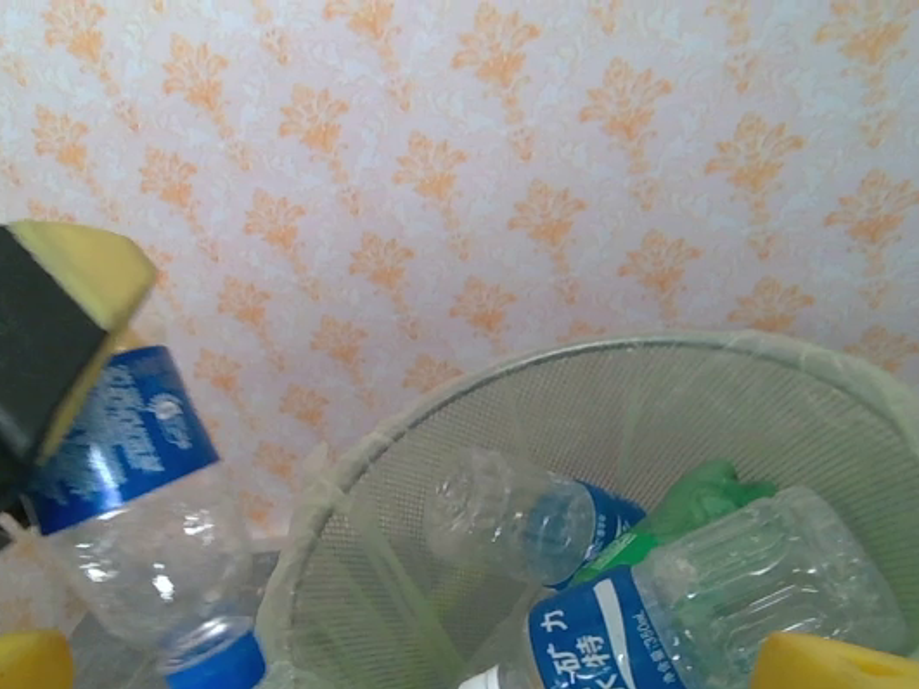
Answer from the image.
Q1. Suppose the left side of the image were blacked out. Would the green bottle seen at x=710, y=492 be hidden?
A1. no

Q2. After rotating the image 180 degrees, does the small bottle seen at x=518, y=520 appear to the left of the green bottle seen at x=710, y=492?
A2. no

